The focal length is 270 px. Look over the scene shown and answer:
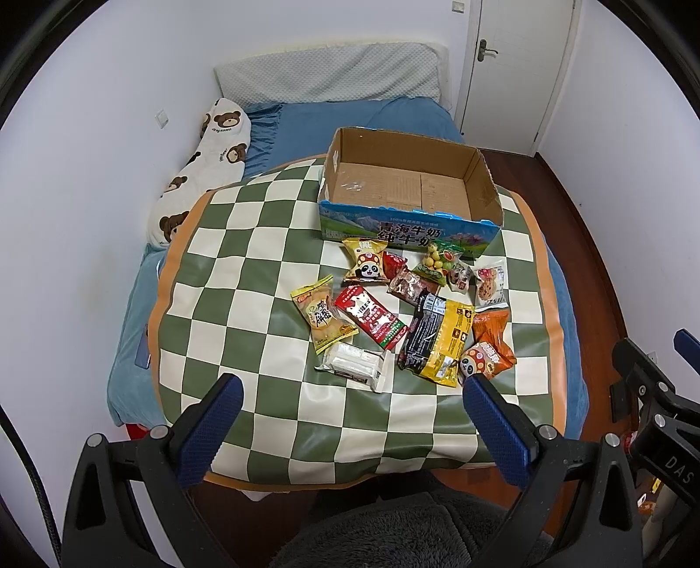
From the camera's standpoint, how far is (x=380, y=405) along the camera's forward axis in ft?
1.368

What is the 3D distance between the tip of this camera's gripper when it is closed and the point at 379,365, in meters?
0.317

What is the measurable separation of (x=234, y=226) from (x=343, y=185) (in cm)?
25.9

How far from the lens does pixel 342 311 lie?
475 mm

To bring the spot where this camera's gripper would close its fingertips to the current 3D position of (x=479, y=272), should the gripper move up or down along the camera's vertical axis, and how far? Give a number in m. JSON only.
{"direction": "up", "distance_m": 0.075}

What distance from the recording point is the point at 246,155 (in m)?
1.197

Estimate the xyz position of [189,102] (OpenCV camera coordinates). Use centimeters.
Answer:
(-91.0, -108.0, 101.5)

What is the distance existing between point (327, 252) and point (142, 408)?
76.7cm

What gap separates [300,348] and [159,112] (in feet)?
4.300

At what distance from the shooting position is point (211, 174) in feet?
3.488

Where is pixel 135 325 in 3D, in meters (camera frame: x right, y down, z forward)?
(-0.778, 0.117, 0.738)

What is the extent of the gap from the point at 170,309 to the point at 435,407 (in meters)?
0.537

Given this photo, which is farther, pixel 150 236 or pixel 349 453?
pixel 150 236

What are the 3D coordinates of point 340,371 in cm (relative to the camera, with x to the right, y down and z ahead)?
(-1.6, 12.9, 42.8)

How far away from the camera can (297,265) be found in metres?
0.500

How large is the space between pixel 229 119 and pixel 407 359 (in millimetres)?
1555

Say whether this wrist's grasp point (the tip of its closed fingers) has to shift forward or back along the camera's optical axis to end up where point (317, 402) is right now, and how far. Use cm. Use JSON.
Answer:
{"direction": "forward", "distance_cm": 28.5}

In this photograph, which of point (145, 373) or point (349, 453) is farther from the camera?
point (145, 373)

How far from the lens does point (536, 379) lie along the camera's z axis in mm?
414

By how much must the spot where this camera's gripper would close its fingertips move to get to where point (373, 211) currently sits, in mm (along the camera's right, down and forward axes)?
(38, -168, 291)

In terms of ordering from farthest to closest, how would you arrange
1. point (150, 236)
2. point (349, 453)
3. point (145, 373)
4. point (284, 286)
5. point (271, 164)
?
point (271, 164)
point (150, 236)
point (145, 373)
point (284, 286)
point (349, 453)

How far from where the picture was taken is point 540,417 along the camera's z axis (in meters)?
0.376

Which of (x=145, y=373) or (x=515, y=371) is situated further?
(x=145, y=373)

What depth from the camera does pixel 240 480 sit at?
14.27 inches

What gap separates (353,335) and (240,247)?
0.290m

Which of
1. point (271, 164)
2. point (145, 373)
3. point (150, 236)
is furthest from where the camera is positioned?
point (271, 164)

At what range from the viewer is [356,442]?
389 millimetres
